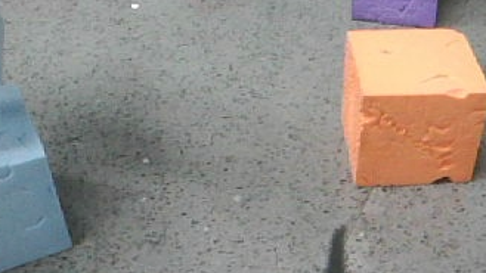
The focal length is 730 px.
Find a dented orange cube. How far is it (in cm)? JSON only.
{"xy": [418, 93], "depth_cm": 34.5}
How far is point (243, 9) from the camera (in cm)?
52.2
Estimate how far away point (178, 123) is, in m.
0.420
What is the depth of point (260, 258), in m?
0.342
